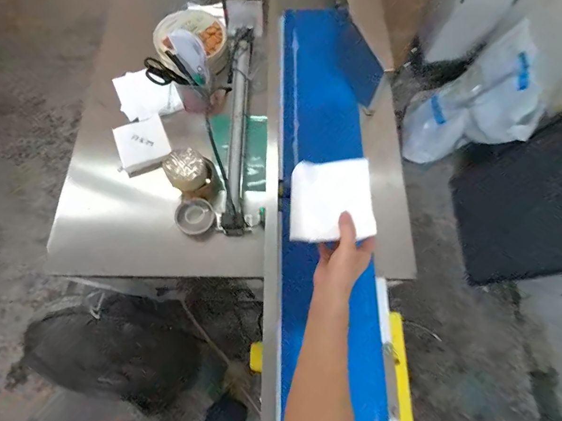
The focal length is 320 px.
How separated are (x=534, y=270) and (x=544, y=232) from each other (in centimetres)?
14.7

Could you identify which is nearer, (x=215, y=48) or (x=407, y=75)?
(x=215, y=48)

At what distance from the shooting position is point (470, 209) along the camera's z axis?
4.700 ft

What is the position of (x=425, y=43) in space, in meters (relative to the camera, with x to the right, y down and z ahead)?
(0.716, -0.833, 1.580)

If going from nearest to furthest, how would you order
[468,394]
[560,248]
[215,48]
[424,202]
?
[215,48]
[560,248]
[468,394]
[424,202]

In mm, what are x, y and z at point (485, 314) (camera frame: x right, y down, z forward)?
(852, 433, 1332)

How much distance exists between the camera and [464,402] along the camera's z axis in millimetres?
1308

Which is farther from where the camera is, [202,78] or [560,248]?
[560,248]

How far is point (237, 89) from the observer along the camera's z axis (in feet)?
2.617

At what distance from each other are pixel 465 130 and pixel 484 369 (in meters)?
0.995

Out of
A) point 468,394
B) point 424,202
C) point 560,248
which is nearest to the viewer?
point 560,248

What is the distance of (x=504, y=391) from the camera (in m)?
1.219

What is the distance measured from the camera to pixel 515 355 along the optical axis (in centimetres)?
121.9

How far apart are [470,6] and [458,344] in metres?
1.463

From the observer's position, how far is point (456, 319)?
1405 millimetres

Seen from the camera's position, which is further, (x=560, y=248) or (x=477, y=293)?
(x=477, y=293)

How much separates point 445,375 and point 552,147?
3.323 feet

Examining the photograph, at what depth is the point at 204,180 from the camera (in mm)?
688

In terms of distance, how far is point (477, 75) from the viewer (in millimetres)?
1321

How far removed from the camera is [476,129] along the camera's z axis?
53.62 inches

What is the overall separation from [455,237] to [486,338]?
43.7 cm

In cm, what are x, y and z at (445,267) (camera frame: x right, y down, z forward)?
(76.8, 26.6, 148.9)

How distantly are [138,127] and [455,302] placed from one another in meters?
1.442
